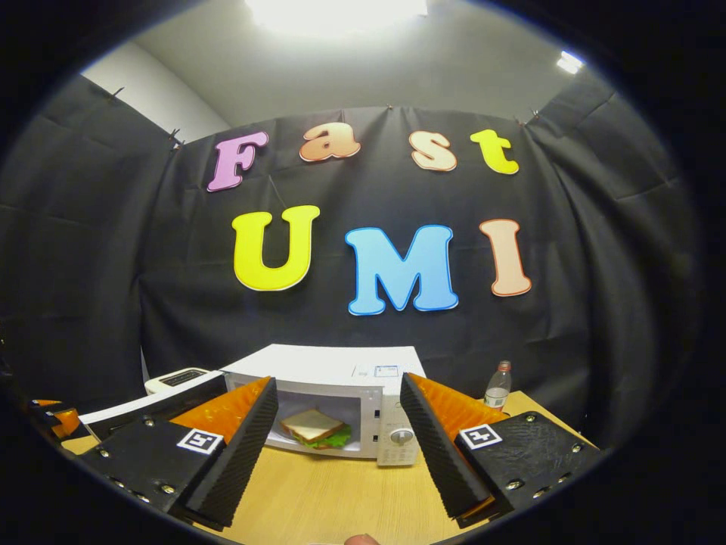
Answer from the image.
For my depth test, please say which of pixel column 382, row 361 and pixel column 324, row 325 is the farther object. Pixel column 324, row 325 is the farther one.
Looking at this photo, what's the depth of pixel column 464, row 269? 73.3 centimeters or so.
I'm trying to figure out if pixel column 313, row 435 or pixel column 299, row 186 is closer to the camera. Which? Pixel column 313, row 435 is nearer the lens.
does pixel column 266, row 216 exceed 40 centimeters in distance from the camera yes
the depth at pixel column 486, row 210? The camera is 76.0 centimeters from pixel column 486, row 210.
